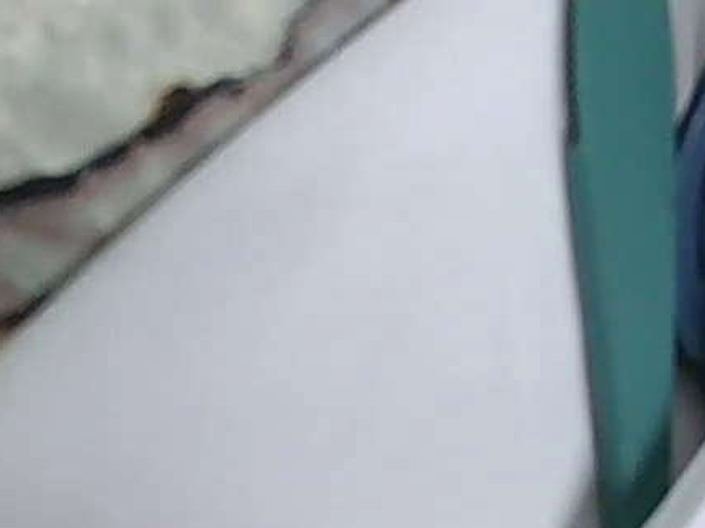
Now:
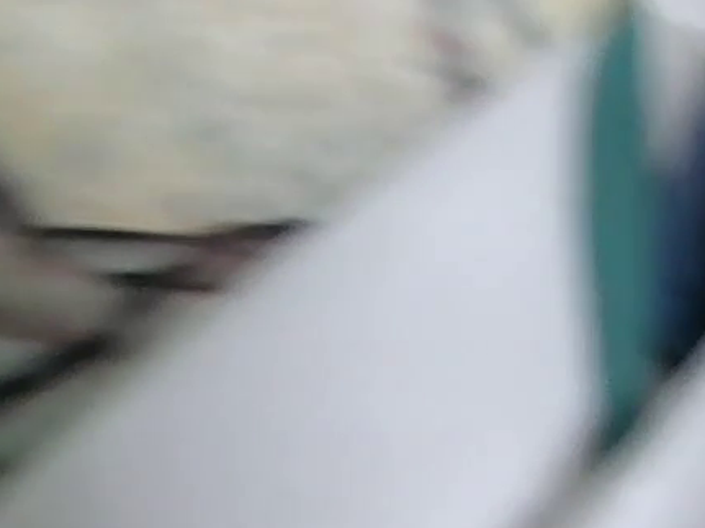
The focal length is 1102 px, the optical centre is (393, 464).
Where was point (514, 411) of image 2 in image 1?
[431, 458]
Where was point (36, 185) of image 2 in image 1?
out of view
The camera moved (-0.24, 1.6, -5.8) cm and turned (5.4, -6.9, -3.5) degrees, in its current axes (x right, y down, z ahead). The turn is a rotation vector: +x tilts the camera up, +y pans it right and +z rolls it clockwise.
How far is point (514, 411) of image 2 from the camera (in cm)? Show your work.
In image 1: (431, 458)
Lens distortion: small
Corrected for the turn = (431, 458) rotated by (-5.4, 6.9, 3.5) degrees = (563, 569)
Shift in y = 569 - 411 = 158 px
Pixels from centre = 569 - 464 = 105 px
Depth = (focal length × move down - pixels from centre × move ahead) / shift = (1102 × 1.6 - 105 × (-5.8)) / 158 = (1763.2 - (-609)) / 158 = 2372.2 / 158 = 15.0 cm
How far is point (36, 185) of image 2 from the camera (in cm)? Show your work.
In image 1: out of view, so can't triangulate
Depth ≈ 11.2 cm
